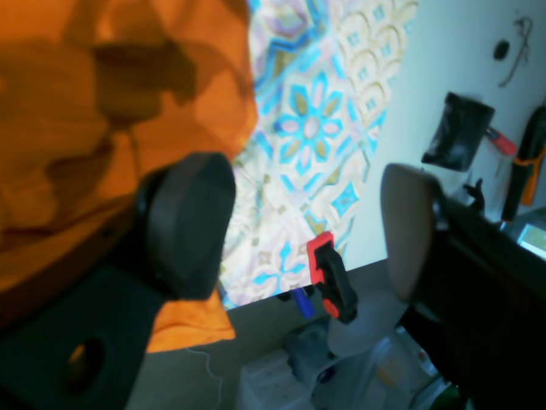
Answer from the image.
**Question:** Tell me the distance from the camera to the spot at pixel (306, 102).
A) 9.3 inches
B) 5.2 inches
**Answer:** A

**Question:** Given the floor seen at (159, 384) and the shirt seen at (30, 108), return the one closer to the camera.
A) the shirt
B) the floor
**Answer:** A

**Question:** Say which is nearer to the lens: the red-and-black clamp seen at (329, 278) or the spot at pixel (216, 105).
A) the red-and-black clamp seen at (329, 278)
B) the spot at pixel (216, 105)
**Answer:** B

